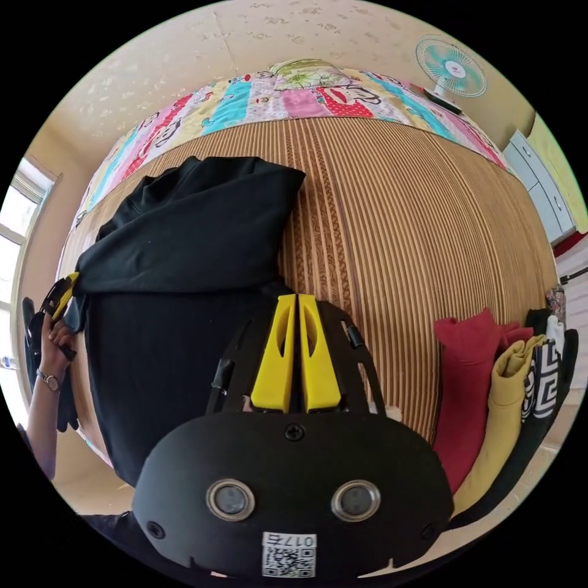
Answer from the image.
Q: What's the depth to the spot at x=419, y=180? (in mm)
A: 239
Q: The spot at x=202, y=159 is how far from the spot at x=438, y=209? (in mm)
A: 517
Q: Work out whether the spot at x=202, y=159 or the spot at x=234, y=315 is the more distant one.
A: spot at x=202, y=159
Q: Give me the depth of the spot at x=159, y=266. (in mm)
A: 216
